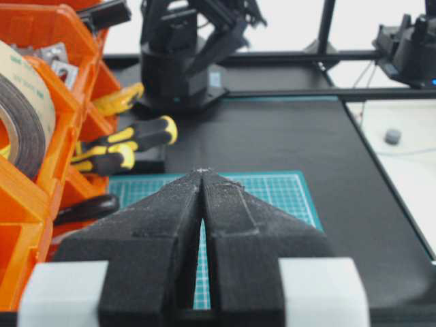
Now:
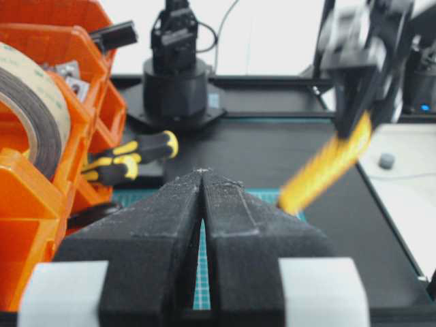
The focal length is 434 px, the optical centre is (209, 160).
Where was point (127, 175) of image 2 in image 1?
[123, 164]
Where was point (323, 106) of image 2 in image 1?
[329, 83]
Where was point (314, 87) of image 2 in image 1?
[319, 63]
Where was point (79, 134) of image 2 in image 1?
[66, 125]
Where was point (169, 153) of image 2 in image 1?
[168, 140]
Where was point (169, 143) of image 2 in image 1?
[167, 129]
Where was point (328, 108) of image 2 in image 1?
[334, 85]
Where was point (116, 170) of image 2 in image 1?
[111, 160]
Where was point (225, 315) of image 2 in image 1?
on the gripper
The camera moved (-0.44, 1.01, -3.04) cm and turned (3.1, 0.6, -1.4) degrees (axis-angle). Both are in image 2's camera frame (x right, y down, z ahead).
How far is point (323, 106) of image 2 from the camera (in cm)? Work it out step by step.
In image 1: (329, 83)
Lens distortion: small
Without the rotation = (329, 83) rotated by (-3.1, -0.6, 1.4) degrees = (325, 110)
Parallax in y = 110 - 106 = 4 px, too small to triangulate
Depth by eye ≈ 88.5 cm
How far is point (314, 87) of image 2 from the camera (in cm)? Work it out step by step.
In image 1: (319, 63)
Lens distortion: small
Without the rotation = (319, 63) rotated by (-3.1, -0.6, 1.4) degrees = (315, 90)
Parallax in y = 90 - 87 = 3 px, too small to triangulate
Depth by eye ≈ 95.5 cm
